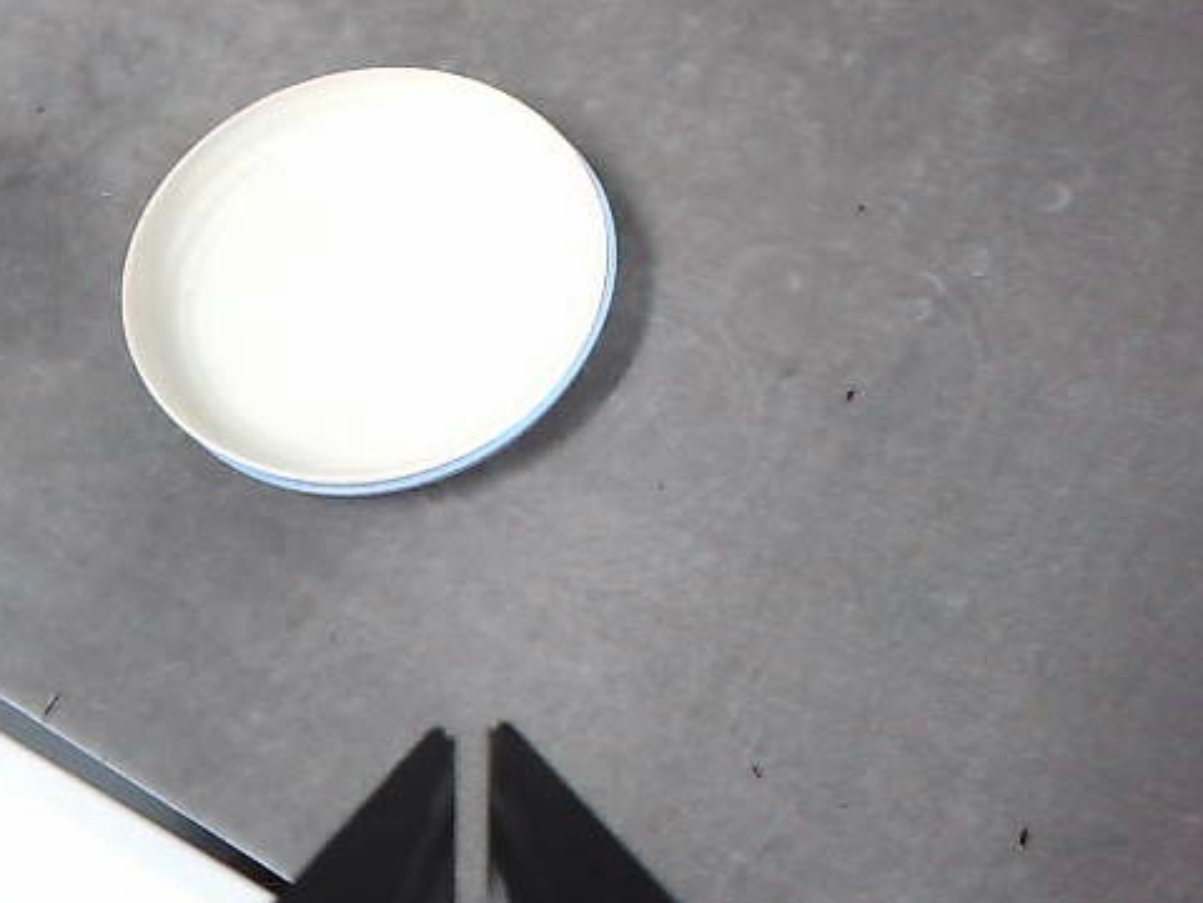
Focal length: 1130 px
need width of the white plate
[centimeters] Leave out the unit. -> 19.7
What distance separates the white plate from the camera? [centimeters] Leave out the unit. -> 48.7
